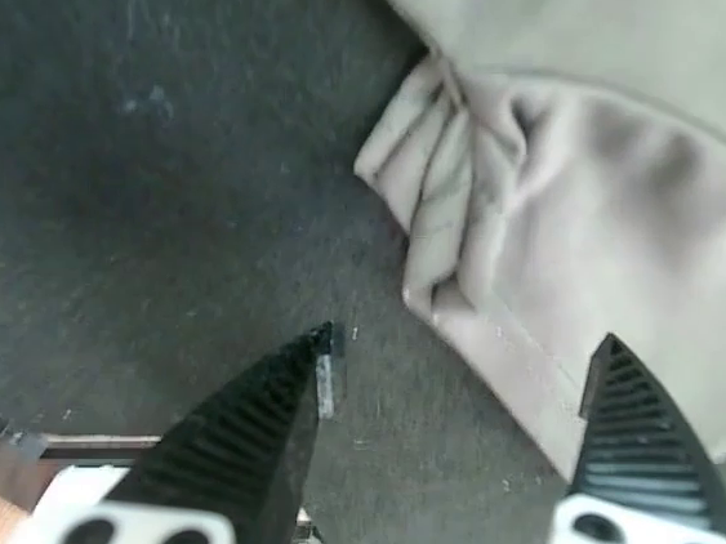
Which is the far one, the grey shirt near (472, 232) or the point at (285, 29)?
grey shirt near (472, 232)

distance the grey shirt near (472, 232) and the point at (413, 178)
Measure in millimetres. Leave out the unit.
20

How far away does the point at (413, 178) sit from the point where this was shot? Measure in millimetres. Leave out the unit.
137

